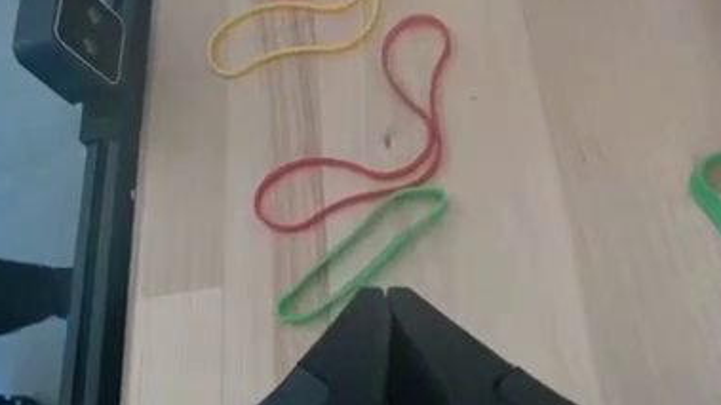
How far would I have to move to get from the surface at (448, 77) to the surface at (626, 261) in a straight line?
106 mm.
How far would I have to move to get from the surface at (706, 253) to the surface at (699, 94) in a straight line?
64 mm.
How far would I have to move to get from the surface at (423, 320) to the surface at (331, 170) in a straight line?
178 mm.
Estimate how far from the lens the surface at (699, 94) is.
242 mm.
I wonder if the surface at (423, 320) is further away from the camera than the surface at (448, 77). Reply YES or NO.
NO.
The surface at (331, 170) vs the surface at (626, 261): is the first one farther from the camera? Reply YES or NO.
YES.
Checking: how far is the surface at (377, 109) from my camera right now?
275 mm.
